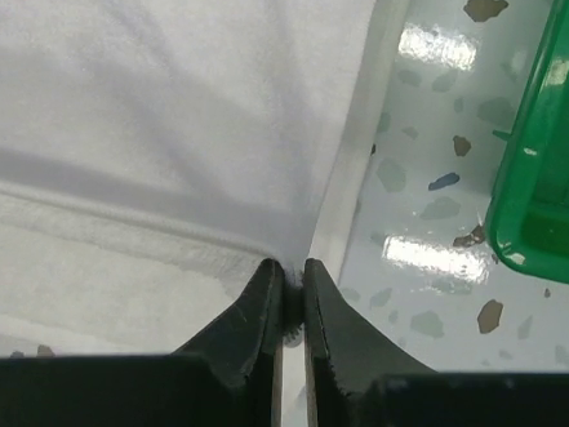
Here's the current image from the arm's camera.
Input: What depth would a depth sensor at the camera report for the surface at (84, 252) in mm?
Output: 294 mm.
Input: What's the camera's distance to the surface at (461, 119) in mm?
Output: The depth is 249 mm.
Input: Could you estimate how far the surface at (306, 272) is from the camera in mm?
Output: It's roughly 131 mm from the lens.
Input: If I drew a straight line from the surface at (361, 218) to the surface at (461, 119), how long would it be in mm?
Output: About 71 mm, straight-line.
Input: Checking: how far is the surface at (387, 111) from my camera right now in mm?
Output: That's 253 mm.
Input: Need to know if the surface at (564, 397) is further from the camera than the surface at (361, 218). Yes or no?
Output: No
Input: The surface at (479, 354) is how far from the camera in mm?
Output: The camera is 281 mm from the surface at (479, 354).
